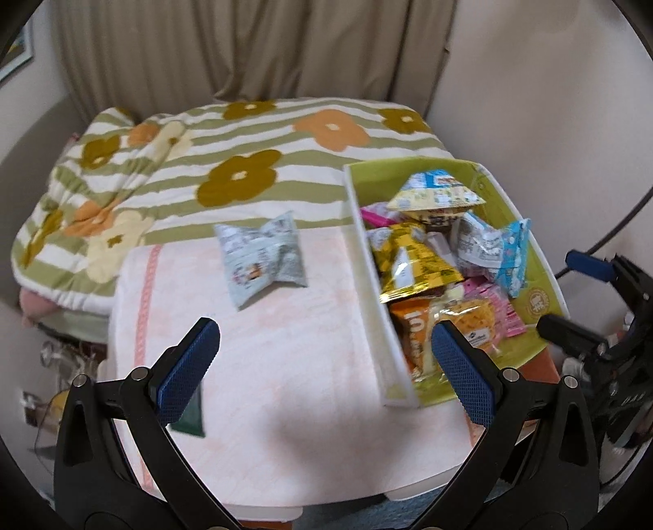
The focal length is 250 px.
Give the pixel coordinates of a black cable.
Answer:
[615,232]

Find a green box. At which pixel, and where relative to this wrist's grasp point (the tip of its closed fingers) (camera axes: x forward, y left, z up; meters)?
(543, 269), offset (0.121, -0.300, 0.008)

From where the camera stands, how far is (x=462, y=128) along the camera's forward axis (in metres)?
1.03

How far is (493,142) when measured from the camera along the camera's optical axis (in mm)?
840

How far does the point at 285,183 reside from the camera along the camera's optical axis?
689 millimetres

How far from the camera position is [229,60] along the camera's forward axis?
35.07 inches

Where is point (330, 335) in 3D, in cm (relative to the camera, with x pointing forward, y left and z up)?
(32.7, -0.5, -11.6)

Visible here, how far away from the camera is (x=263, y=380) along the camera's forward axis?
0.28 meters

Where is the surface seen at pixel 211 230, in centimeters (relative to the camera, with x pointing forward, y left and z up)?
(59.0, 29.6, 5.2)

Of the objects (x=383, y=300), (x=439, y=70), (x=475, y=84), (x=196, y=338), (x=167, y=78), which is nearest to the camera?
(x=196, y=338)

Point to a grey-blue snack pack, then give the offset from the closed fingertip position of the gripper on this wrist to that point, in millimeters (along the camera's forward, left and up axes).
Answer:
(261, 257), offset (197, 87, 25)

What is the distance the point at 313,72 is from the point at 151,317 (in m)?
1.29

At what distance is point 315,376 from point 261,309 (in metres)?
0.12

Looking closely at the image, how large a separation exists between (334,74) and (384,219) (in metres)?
1.18

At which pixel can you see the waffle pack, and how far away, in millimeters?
(474, 322), 227 millimeters

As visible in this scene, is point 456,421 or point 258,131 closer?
point 456,421

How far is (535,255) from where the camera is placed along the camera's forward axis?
0.874ft

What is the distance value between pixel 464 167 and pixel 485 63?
914 millimetres

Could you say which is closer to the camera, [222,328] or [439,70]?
[222,328]

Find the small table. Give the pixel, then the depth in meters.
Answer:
[286, 387], 0.284 meters

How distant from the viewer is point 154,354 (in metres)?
0.28

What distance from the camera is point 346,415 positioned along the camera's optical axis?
0.876 feet

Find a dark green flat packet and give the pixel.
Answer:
(190, 420)
